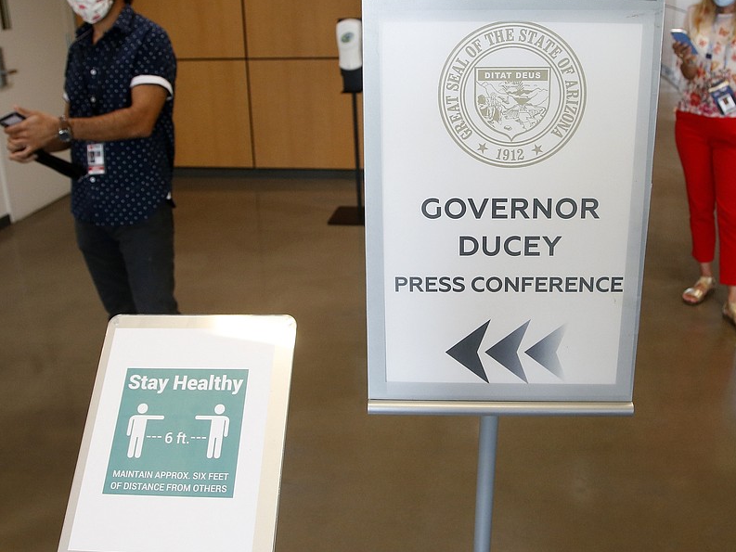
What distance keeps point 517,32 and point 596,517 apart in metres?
1.76

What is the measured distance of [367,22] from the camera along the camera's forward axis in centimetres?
113

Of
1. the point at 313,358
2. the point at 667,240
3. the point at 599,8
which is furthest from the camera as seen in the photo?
the point at 667,240

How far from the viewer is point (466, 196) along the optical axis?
47.6 inches

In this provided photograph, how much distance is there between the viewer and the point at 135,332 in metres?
1.30

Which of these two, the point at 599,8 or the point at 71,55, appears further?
the point at 71,55

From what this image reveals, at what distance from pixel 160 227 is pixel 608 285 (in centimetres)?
165

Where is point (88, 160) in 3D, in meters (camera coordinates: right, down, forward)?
(-0.82, -0.34, 2.46)

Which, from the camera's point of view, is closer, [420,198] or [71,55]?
[420,198]

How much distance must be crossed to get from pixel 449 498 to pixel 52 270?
9.86 ft

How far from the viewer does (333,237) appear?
16.7ft

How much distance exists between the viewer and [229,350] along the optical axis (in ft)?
4.13

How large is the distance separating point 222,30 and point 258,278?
267cm

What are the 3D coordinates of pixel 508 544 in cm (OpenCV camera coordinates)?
(40, 76, 236)

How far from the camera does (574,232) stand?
122 cm

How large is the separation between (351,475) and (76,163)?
129 cm

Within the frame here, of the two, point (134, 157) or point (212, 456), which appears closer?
point (212, 456)

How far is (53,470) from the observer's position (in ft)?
9.20

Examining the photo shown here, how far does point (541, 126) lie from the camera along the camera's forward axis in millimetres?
1161

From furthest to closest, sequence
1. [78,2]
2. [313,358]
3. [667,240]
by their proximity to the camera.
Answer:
1. [667,240]
2. [313,358]
3. [78,2]

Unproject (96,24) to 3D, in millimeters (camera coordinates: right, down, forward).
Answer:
(-791, -736, 2426)

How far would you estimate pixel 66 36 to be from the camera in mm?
6144

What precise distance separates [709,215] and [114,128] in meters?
2.65
